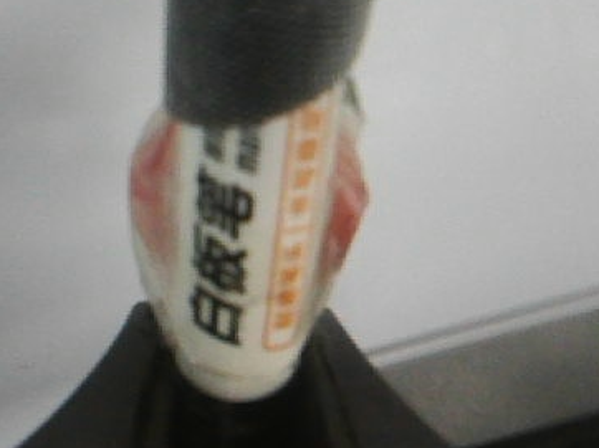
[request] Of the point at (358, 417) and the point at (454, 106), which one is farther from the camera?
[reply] The point at (454, 106).
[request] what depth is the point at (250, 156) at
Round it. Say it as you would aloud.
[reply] Eight centimetres.
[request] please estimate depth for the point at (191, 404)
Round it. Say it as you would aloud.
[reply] Ten centimetres.
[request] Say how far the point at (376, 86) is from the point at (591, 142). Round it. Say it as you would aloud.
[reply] Nine centimetres.
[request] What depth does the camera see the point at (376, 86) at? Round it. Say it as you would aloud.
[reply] Twenty-two centimetres.
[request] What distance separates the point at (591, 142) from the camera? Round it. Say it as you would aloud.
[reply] Twenty-six centimetres.
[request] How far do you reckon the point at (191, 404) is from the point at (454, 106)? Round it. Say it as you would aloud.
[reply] Fifteen centimetres.
